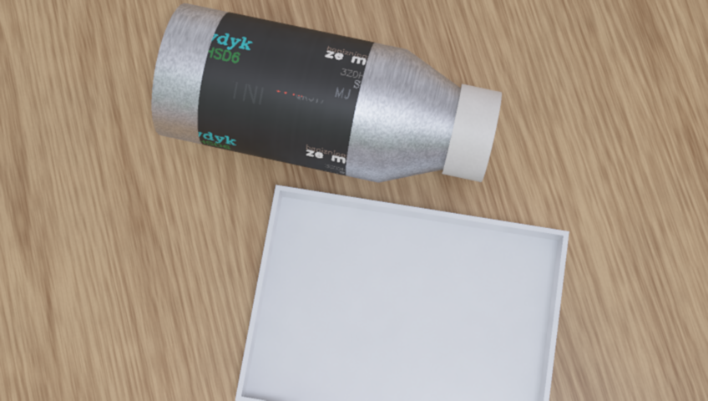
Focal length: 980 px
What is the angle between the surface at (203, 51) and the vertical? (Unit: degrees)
89
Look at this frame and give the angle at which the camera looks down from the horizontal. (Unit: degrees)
77
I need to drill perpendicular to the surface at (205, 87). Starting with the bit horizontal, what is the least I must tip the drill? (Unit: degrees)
64
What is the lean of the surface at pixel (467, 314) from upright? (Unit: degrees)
90
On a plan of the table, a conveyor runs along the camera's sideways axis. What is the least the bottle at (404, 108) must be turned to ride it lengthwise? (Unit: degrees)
13
